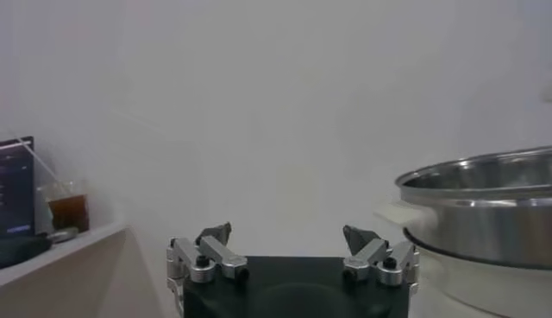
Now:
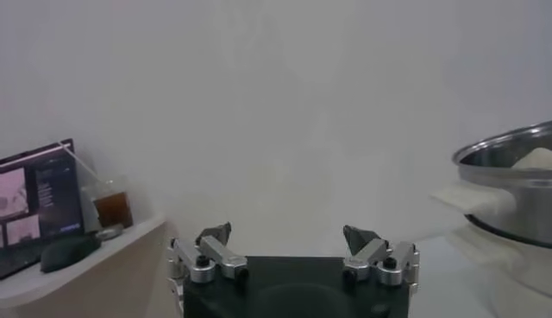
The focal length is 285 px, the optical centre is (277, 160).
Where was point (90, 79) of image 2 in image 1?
[61, 78]
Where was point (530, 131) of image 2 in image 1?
[459, 164]
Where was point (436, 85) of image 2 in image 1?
[392, 116]
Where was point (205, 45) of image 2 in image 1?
[182, 58]
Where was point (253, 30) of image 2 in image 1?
[229, 50]
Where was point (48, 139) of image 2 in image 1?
[8, 134]
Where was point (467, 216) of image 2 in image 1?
[403, 229]
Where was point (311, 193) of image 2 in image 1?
[273, 208]
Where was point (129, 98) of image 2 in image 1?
[100, 101]
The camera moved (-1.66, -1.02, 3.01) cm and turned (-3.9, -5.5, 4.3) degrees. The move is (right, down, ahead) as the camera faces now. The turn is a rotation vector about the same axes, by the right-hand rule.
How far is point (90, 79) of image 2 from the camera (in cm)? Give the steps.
Match in image 1: (61, 78)
Lens distortion: small
Without the rotation = (61, 78) rotated by (3.9, 5.5, -4.3) degrees = (92, 78)
Disparity in x = 92 - 90 = 2 px, too small to triangulate
Estimated depth ≈ 74.1 cm
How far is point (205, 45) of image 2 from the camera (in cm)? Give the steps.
Match in image 1: (182, 58)
Lens distortion: small
Without the rotation = (182, 58) rotated by (3.9, 5.5, -4.3) degrees = (201, 45)
Disparity in x = 201 - 205 = -4 px, too small to triangulate
Estimated depth ≈ 68.3 cm
